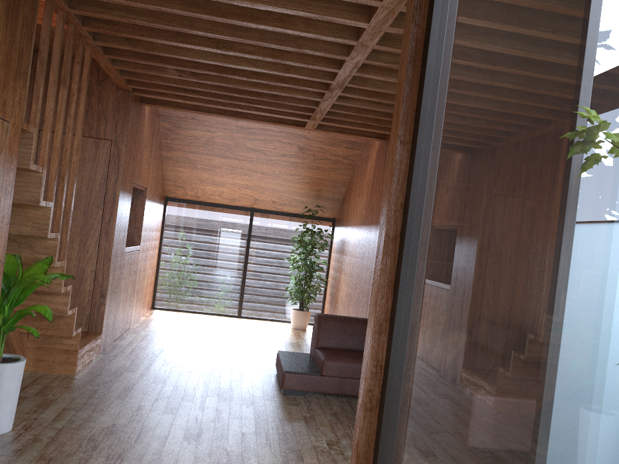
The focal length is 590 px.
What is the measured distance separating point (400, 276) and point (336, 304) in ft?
18.2

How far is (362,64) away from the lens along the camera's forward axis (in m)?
3.75

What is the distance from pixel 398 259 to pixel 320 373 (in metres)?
2.72

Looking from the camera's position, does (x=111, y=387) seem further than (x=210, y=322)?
No

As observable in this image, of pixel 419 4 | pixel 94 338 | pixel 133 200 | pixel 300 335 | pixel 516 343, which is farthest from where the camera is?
pixel 300 335

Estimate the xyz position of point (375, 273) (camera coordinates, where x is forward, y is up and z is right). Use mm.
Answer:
(2110, -148, 238)

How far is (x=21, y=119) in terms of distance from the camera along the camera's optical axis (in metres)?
2.81

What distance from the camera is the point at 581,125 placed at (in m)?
1.05

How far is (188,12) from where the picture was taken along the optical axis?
309 centimetres

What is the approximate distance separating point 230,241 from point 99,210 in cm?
323

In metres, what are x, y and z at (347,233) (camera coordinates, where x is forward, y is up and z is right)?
(7.31, -0.03, 0.48)

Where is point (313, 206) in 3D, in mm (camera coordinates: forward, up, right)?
(8203, 350, 61)

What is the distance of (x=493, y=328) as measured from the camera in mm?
1296

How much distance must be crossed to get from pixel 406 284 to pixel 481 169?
62 centimetres

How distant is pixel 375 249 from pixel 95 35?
10.2 feet

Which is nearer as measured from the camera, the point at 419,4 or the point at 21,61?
the point at 419,4

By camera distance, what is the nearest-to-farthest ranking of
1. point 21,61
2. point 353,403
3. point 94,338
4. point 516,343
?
point 516,343 < point 21,61 < point 353,403 < point 94,338

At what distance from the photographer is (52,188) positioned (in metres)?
3.50

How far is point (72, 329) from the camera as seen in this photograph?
4.18 m

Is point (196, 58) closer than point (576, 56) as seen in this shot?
No

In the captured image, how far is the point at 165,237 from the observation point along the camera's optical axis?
8.18 metres

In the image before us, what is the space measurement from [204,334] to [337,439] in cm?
337

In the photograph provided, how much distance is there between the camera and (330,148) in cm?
712
